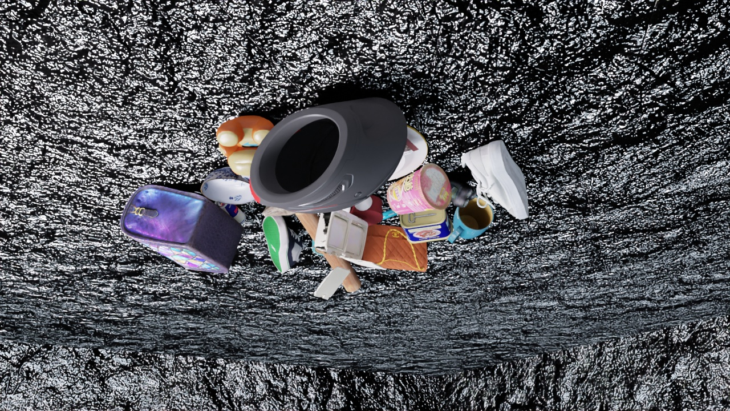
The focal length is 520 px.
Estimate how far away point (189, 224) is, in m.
1.101
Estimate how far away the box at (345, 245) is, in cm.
109.8
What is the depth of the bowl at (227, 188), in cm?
106.6
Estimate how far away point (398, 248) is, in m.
1.296
